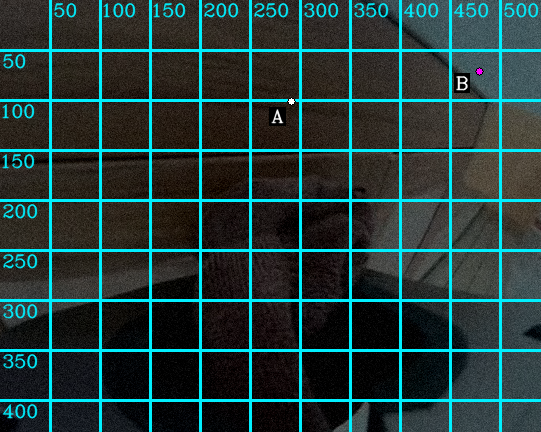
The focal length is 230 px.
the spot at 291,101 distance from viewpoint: 0.076 meters
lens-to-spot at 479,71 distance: 0.146 meters
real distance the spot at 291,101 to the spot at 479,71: 0.217 meters
